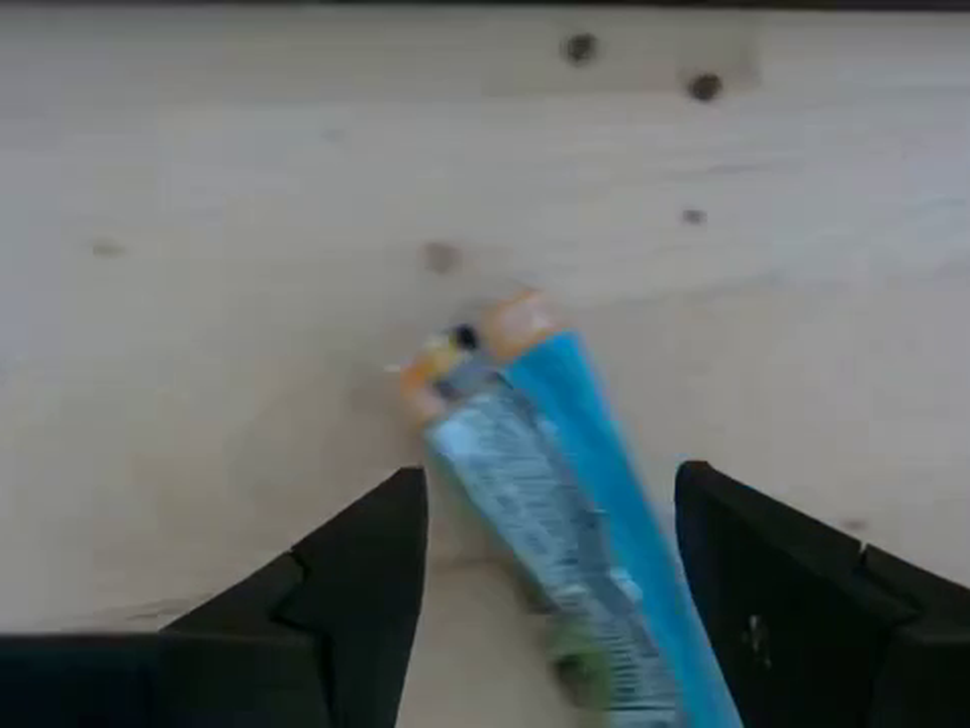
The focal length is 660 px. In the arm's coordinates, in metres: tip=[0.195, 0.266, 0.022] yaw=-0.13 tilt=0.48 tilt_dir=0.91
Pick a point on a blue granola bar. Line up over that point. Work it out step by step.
Blue granola bar: at (544, 456)
Going straight down, the gripper lands at: (521, 477)
Offset right in the image ≈ 0.005 m
Offset up in the image ≈ 0.004 m
Image right, in the arm's axes = (cos(yaw), sin(yaw)) = (cos(-0.13), sin(-0.13)) = (0.992, -0.130)
Image up, in the arm's axes = (-sin(yaw), cos(yaw)) = (0.130, 0.992)
Move = offset right · image right + offset up · image up = 0.005 · (0.992, -0.130) + 0.004 · (0.130, 0.992) = (0.005, 0.003) m
Target = tip + move = (0.195, 0.266) + (0.005, 0.003) = (0.200, 0.269) m
Distance to move = √(0.005² + 0.003²) = 0.006 m
Lined up before the move (within 0.02 m)? 0.006 < 0.02, so yes
